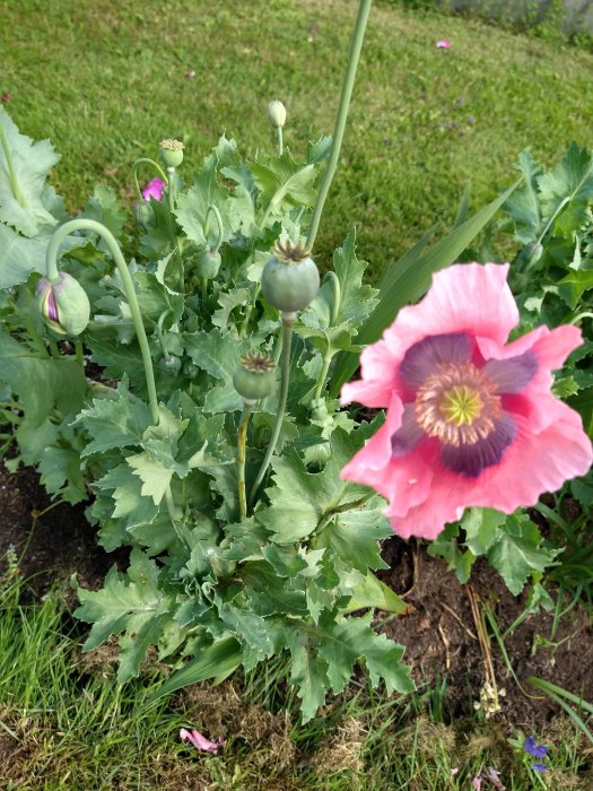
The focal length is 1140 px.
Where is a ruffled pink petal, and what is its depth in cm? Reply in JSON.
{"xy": [503, 477], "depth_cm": 49.0}
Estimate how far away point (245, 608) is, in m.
0.677
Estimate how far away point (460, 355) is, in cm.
50.6
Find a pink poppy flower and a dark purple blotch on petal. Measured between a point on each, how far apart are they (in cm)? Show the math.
Pink poppy flower: at (465, 406), depth ≈ 50.7 cm
Dark purple blotch on petal: at (480, 450), depth ≈ 50.5 cm
Offset across the image ≈ 2.1 cm
Depth offset = 50.7 - 50.5 = 0.2 cm
Distance = √(offset across the image² + depth offset²) = √(2.1² + 0.2²) = 2.1 cm
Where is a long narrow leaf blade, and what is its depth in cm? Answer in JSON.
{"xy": [415, 284], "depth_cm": 72.6}
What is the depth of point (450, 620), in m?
0.858
